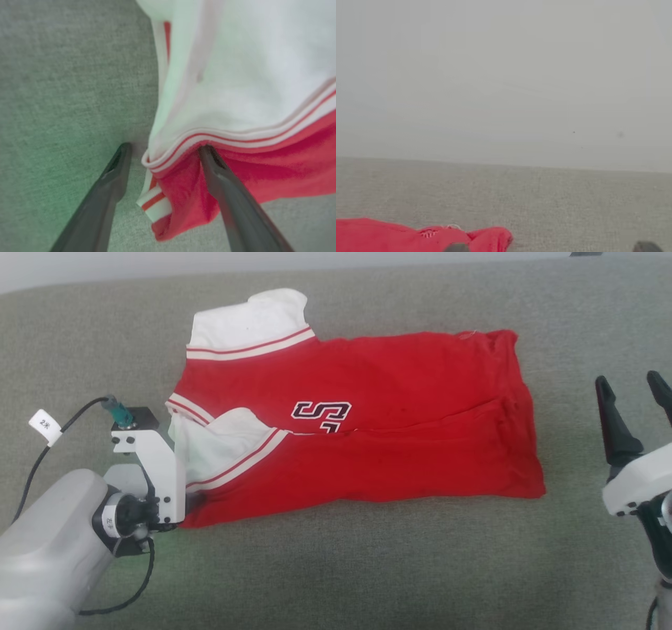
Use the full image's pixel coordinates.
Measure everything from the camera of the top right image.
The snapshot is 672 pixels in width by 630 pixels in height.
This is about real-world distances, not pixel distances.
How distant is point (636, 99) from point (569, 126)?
9.7cm

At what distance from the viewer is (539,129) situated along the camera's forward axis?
1.844ft

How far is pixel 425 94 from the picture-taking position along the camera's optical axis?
1.808ft

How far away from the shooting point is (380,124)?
574mm

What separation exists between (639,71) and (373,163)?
33.9 centimetres

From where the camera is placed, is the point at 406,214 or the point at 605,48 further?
the point at 605,48

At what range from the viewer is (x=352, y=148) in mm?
592

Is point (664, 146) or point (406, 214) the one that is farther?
point (664, 146)

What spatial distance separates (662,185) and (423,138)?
1.111ft

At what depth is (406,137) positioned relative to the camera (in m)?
0.581

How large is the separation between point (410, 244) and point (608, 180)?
0.644 feet

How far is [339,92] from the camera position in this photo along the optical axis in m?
0.557

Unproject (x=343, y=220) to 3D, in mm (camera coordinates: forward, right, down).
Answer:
(310, -122, 73)

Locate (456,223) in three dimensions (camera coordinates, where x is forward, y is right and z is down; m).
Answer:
(0.326, -0.039, 0.080)

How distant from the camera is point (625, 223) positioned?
326 mm

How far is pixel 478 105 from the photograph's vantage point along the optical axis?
552 mm

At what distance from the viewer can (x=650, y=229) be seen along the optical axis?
1.045ft

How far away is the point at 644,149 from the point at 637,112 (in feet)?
0.199

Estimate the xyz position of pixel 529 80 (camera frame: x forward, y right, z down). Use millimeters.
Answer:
(532, 35, -58)

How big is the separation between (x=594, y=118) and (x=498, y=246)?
1.017ft

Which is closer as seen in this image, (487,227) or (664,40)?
(487,227)
